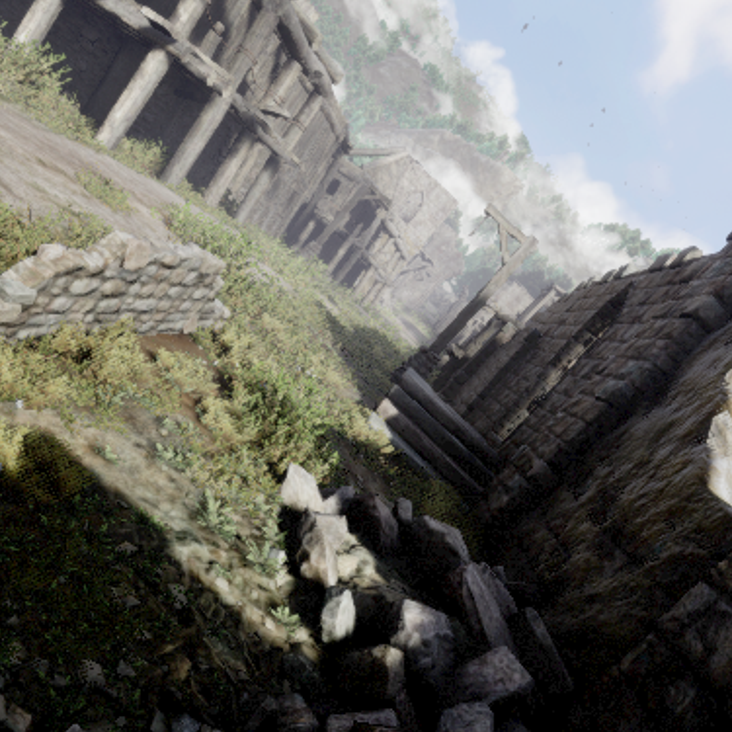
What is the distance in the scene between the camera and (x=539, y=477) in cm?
814

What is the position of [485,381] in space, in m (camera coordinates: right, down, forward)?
(3.30, 0.52, 17.49)

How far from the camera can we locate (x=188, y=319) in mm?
6870

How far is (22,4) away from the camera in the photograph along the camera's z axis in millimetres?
15007

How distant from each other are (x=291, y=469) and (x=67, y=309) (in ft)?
7.01

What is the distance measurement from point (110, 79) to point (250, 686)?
1489 cm

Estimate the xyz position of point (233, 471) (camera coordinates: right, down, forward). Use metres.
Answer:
(-1.03, 0.83, 4.76)

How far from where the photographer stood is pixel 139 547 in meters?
3.56

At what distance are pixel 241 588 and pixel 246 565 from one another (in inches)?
10.7

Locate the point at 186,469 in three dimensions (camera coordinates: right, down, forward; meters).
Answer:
(-1.32, 0.78, 4.51)

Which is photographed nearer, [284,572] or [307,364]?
[284,572]

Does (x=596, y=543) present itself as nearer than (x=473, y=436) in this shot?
Yes

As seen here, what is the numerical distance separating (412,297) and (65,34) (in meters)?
66.7

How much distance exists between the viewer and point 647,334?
8.82m

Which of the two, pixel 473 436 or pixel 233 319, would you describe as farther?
pixel 473 436

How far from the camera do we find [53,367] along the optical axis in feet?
14.3

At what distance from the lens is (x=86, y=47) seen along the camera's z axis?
1469cm

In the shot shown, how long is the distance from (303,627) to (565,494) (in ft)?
15.0

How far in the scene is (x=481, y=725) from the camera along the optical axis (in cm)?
344

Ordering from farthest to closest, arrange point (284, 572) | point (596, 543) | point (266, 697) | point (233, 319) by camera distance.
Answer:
1. point (233, 319)
2. point (596, 543)
3. point (284, 572)
4. point (266, 697)

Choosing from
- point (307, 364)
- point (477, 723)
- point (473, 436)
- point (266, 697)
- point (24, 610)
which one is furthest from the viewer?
point (473, 436)

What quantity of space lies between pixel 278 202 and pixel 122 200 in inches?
738

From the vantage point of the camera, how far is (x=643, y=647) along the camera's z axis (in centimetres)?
385
